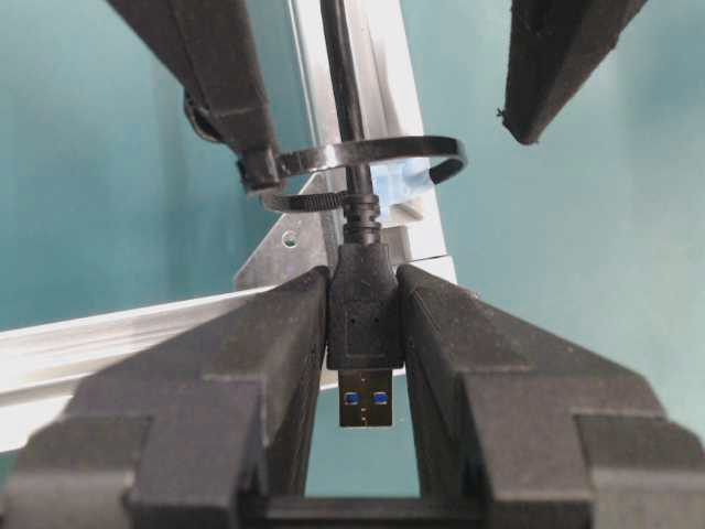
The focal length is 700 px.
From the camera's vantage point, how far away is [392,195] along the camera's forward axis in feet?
0.615

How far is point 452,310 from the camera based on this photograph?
10.6 centimetres

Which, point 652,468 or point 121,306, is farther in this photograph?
point 121,306

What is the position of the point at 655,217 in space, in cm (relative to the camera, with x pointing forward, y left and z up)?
(23.3, -10.5, 1.4)

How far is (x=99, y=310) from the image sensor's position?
0.209 m

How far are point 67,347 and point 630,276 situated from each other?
0.183 meters

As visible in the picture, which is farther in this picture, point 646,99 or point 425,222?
point 646,99

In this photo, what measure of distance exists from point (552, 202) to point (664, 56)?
0.067 meters

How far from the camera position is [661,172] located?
235 millimetres

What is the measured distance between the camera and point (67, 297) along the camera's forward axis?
208mm

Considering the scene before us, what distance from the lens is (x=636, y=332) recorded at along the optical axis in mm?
228

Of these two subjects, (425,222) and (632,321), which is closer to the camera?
(425,222)

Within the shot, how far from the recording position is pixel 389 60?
0.204 m

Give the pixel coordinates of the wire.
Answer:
(364, 314)

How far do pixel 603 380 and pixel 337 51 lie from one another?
0.084 metres

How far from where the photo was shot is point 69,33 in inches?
8.55

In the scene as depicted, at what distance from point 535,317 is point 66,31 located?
0.567 feet

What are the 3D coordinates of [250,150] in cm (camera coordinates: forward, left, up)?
(11.5, 1.5, 1.8)
